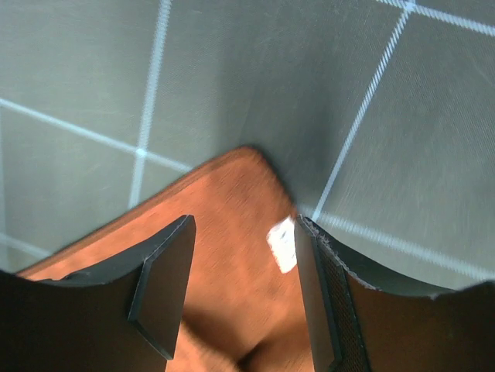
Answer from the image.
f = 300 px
the towel at (224, 217) horizontal side vs hand ... left
